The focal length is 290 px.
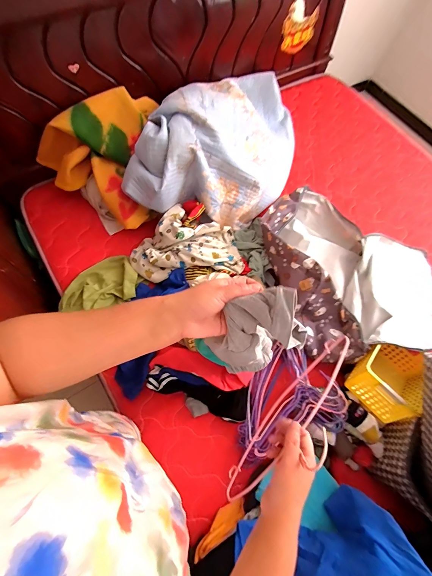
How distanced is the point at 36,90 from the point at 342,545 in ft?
5.11

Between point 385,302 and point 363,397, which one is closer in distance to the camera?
point 363,397

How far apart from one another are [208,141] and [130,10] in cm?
48.3

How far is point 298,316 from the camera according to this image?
99.9 cm

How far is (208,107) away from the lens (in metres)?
1.04

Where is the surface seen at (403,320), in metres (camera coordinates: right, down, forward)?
(0.626, 0.110, 0.968)

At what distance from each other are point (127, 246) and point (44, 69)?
2.018 feet

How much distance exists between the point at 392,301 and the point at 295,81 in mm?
1244

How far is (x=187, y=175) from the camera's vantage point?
3.339ft

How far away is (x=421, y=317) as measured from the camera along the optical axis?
1.02 m

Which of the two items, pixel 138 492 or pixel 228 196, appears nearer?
pixel 138 492

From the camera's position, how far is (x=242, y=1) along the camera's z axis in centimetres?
109.4

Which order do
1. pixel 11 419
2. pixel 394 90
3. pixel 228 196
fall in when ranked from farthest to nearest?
pixel 394 90 > pixel 228 196 > pixel 11 419

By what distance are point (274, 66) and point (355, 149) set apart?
21.60 inches

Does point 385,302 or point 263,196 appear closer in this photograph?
point 385,302

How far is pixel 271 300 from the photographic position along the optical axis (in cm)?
35.0

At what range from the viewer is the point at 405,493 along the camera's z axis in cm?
72.6

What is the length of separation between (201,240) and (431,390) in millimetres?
785

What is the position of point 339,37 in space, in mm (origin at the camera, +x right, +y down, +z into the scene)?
(852, -1729, 1999)

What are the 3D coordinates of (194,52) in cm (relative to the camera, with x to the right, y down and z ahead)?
(-8.5, -93.0, 114.3)

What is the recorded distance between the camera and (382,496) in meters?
0.83

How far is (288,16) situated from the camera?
48.49 inches

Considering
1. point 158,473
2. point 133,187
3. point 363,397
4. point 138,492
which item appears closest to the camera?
point 138,492
